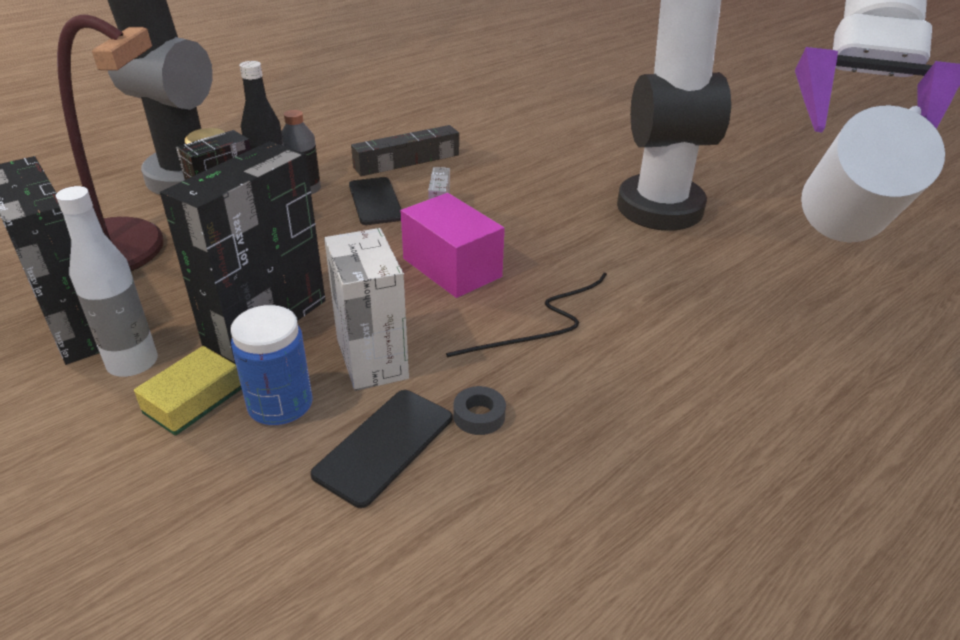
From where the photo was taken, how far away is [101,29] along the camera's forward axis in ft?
2.911

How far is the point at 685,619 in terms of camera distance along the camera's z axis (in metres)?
0.653

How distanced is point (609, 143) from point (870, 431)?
2.590 feet

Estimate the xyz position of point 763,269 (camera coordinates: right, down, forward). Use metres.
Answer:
(0.424, -0.075, 1.099)

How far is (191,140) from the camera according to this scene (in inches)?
44.49

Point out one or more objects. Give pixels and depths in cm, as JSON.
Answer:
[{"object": "phone", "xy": [375, 201], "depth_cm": 122.3}]

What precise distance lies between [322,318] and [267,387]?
21.3 centimetres

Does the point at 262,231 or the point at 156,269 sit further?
the point at 156,269

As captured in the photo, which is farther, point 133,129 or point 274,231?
point 133,129

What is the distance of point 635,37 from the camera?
1.979m

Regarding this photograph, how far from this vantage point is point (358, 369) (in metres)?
0.856

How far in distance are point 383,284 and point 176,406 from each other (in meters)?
0.260

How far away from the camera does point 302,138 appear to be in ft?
3.923

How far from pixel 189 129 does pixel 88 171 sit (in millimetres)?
227

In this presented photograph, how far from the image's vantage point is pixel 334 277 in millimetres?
835

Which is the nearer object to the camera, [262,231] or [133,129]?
[262,231]

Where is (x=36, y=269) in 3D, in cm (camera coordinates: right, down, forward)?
(-49.5, -5.6, 82.1)

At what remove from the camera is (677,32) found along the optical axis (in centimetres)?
104.9
